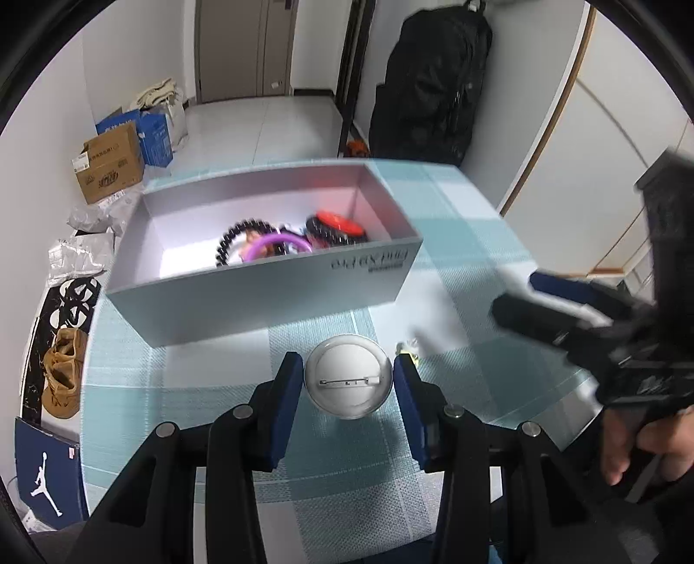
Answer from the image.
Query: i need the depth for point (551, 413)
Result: The depth is 152 mm.
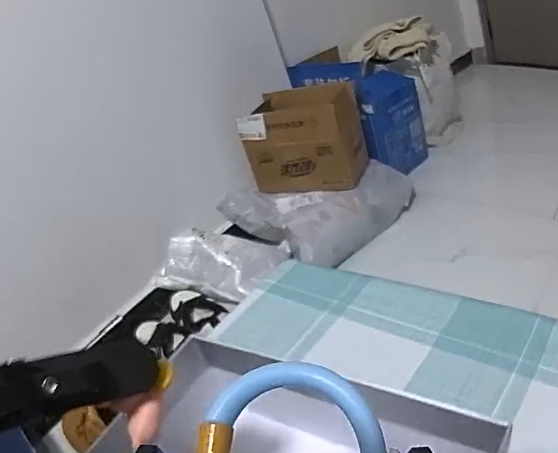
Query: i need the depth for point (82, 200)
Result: The depth is 980 mm.
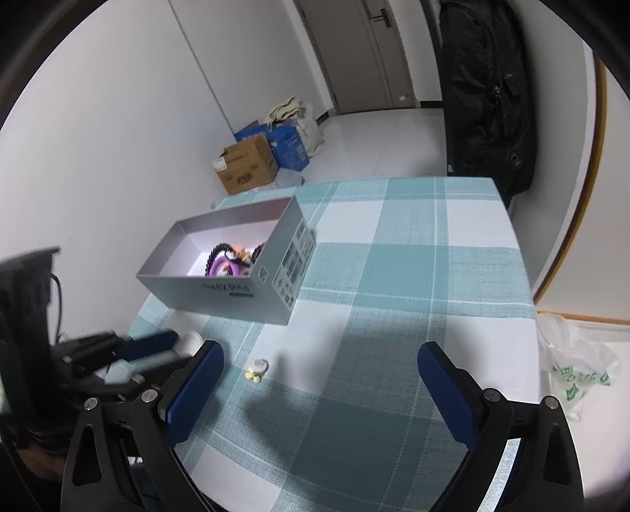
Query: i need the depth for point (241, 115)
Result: The depth is 1213 mm.
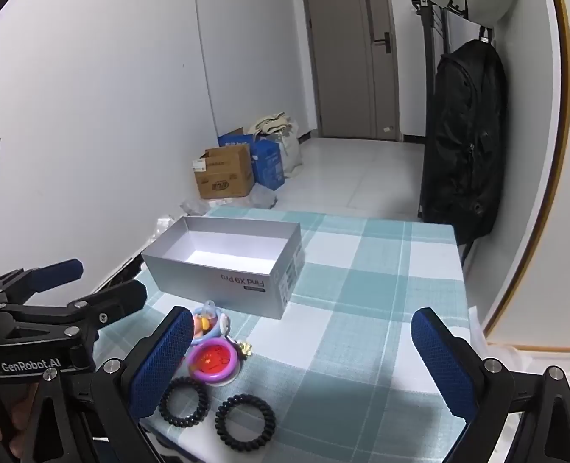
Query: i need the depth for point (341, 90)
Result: The depth is 2264 mm.
